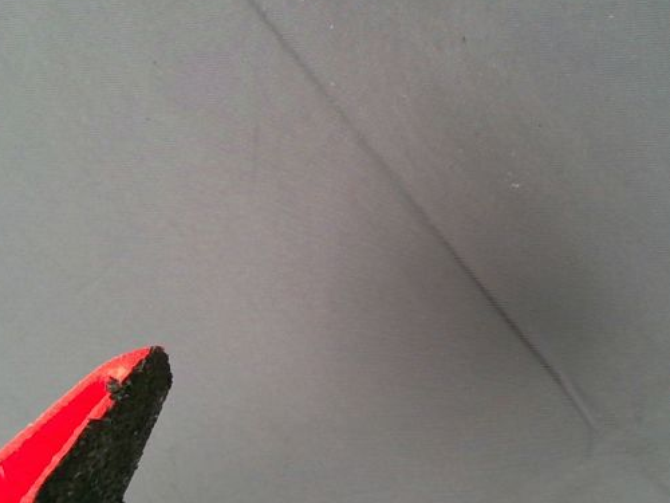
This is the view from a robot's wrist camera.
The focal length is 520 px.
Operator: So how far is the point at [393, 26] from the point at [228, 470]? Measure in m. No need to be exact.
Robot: Approximately 0.25 m.
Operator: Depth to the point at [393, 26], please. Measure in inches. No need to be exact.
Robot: The camera is 9 in from the point at [393, 26].
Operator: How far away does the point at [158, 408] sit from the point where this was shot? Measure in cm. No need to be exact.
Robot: I'd estimate 9 cm.
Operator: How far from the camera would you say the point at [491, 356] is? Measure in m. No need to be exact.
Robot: Somewhere near 0.26 m.
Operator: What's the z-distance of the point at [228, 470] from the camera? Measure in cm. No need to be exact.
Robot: Depth: 30 cm.
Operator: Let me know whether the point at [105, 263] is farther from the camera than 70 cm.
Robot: No.
